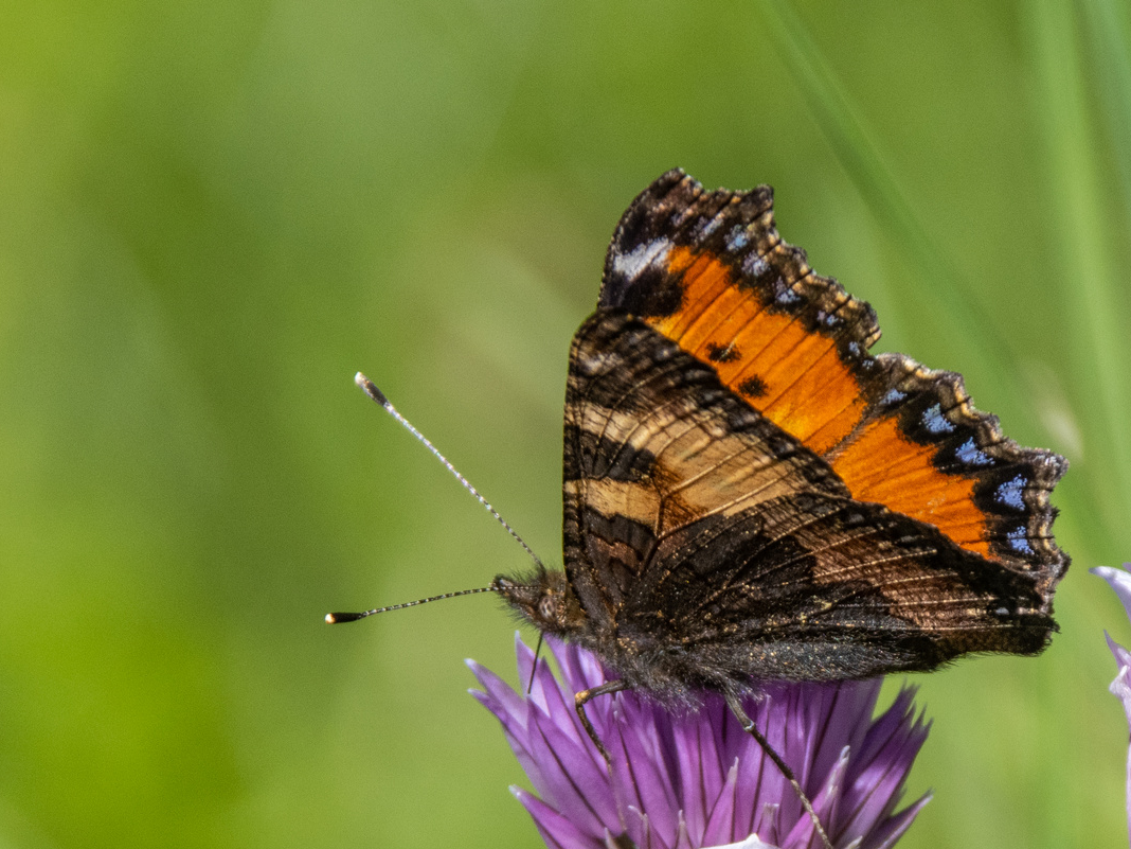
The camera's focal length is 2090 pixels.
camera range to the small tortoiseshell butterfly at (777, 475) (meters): 0.12
